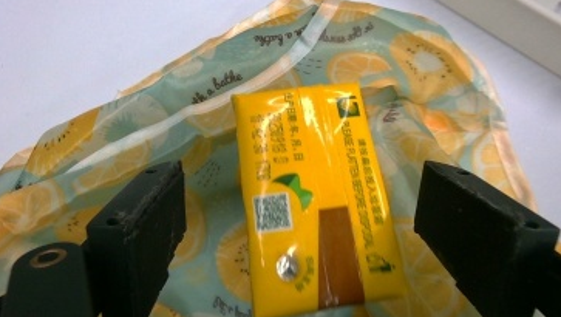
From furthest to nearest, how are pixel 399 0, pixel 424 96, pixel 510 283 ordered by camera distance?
pixel 399 0 > pixel 424 96 > pixel 510 283

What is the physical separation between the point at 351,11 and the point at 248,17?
105mm

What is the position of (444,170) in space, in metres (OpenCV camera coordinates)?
(0.044, 0.003, 0.091)

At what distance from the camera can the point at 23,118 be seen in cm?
20.9

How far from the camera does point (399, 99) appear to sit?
0.17m

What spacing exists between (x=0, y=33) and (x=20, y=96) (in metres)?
0.05

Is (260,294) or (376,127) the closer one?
(260,294)

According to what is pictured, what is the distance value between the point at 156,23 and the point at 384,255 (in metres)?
0.22

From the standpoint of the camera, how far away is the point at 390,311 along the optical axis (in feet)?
0.50

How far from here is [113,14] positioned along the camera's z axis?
0.23m

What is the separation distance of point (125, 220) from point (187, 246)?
0.422ft

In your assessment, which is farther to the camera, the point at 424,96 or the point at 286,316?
the point at 424,96

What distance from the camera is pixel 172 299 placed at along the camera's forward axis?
6.96 inches

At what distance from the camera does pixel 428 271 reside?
13.8cm

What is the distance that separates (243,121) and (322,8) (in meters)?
0.09

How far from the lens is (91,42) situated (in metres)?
0.23

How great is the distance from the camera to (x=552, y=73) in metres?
0.23

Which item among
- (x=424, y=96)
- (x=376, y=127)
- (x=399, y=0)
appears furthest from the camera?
(x=399, y=0)

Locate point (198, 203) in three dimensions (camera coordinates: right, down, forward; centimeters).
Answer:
(-4.7, 2.6, 19.3)

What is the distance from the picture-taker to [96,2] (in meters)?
0.24

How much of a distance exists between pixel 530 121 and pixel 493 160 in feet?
0.22

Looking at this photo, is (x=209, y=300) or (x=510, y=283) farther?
(x=209, y=300)

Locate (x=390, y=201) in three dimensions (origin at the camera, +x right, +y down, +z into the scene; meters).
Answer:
(0.049, 0.019, 0.152)
